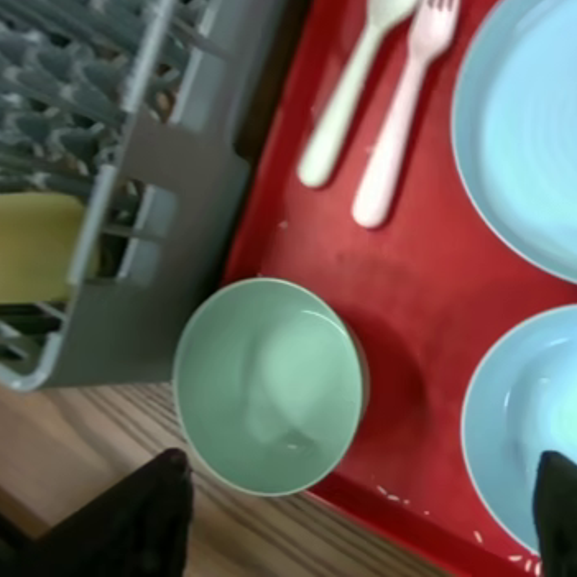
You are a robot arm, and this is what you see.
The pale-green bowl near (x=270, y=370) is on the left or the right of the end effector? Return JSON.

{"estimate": "left"}

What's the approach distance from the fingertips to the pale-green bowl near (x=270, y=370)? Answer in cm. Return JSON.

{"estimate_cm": 21.4}

